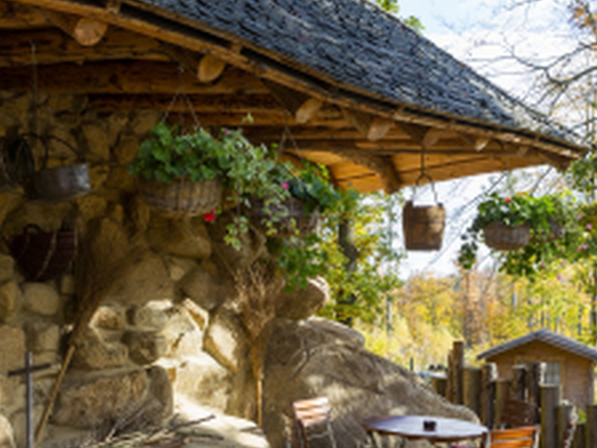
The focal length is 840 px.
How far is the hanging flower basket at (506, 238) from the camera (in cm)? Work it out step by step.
Endpoints: (482, 234), (530, 236)
True size: about 35.5 cm
Apparent size = sqrt((530 - 482)^2 + (236 - 234)^2) = 48 px
Distance from the camera = focal length * true size / apparent size = 840 * 35.5 / 48 = 621.2 cm
